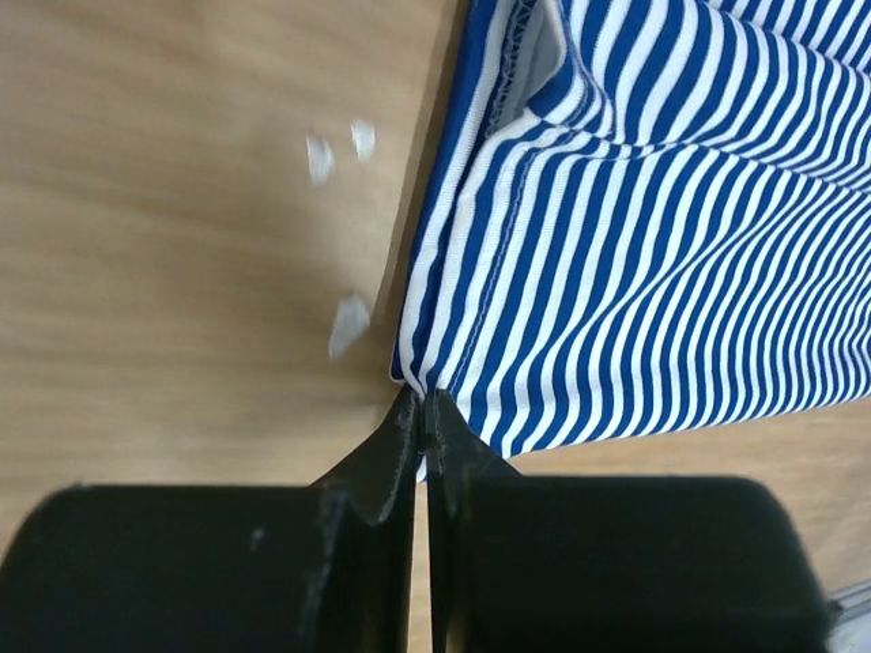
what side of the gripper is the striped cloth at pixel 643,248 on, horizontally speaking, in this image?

Right.

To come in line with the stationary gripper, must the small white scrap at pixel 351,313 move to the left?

No.

